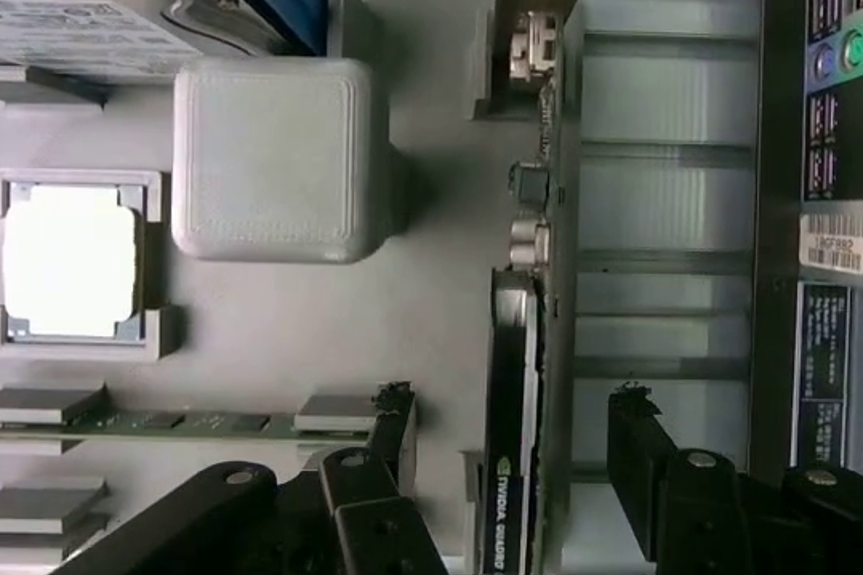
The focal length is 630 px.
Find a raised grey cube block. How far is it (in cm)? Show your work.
Pixel: (280, 160)
Opposite edges: (280, 58), (280, 261)
Span in the image = 261 − 58 = 203 px
Physical span ≈ 2.8 cm
Depth = focal length × physical span ÷ span in the image = 630 × 2.8 ÷ 203 = 8.7 cm
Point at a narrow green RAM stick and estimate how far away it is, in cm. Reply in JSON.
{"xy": [176, 418], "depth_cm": 21.3}
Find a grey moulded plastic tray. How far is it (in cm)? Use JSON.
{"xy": [287, 359], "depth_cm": 22.6}
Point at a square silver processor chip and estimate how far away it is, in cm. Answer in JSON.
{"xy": [72, 261], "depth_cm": 20.9}
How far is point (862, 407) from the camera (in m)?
0.21
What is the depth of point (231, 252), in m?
0.09
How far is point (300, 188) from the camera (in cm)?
8.6
